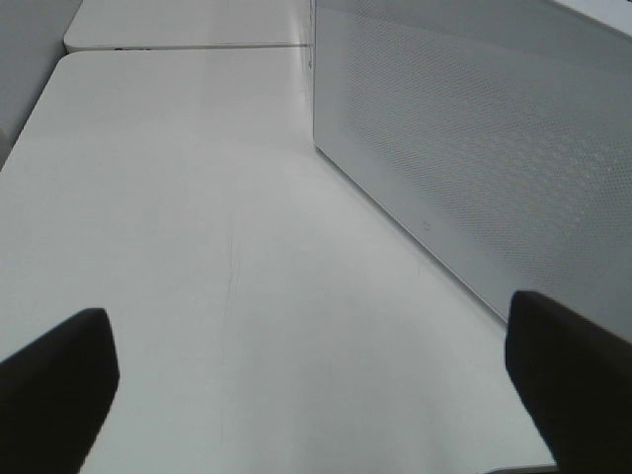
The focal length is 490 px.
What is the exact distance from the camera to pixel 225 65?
0.651 metres

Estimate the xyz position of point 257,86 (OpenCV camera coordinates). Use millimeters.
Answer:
(-72, -163, 617)

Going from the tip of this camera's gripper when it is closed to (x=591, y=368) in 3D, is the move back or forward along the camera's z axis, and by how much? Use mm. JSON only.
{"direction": "back", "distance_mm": 31}

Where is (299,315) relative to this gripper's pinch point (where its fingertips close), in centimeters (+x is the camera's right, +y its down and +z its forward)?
(-1.2, 5.0, 27.9)

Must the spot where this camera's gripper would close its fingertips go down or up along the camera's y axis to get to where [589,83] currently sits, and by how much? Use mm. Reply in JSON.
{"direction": "up", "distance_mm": 99}

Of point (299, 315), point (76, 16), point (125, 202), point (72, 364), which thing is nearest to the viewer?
point (72, 364)

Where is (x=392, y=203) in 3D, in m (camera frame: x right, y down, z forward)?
(0.074, -0.011, 0.458)

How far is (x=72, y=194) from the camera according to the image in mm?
493

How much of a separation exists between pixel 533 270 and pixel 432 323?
9.5 cm

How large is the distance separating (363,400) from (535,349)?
0.266 meters

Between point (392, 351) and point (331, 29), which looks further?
point (331, 29)

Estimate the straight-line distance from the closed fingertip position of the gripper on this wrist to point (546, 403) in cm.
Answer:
5.3

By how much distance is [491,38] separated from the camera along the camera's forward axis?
288 mm

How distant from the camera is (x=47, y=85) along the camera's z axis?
0.621m

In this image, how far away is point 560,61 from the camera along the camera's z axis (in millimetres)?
258

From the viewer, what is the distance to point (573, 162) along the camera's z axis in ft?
0.905

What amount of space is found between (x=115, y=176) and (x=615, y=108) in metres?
0.446

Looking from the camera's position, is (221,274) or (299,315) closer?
(299,315)

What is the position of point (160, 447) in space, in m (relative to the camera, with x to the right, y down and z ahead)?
(-0.104, 0.157, 0.333)

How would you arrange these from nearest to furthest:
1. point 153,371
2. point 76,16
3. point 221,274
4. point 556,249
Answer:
point 556,249, point 153,371, point 221,274, point 76,16

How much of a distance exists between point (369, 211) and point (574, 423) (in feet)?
1.254

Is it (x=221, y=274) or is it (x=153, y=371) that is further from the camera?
(x=221, y=274)

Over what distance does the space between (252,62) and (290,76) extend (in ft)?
0.204

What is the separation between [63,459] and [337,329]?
0.305 m

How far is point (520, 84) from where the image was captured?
28.4 centimetres

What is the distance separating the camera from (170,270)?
43.1 centimetres

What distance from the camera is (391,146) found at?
416mm
